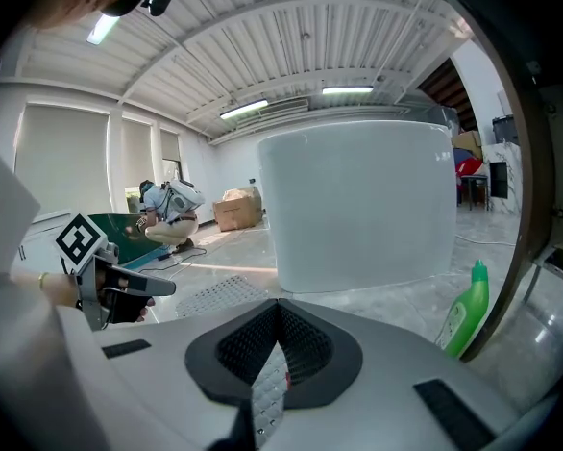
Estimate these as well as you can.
1. Give the depth of pixel x=216, y=245 relative to the camera. [m] Round it. Tell me briefly.
Somewhere near 1.4m.
2. Out of pixel x=183, y=234 and pixel x=208, y=149, which is closer in? Answer in a sentence.
Pretty sure it's pixel x=183, y=234.
3. Would you say pixel x=223, y=192 or pixel x=392, y=124 is farther from the camera? Answer in a sentence.
It's pixel x=223, y=192.
